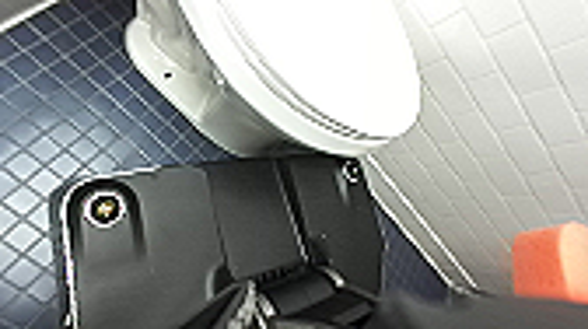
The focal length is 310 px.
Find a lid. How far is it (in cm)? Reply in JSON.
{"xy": [330, 47], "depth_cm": 56.0}
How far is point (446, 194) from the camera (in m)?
1.005
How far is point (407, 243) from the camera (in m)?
1.275
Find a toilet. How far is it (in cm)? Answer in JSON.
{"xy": [285, 75], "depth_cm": 48.4}
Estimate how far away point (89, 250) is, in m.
0.458
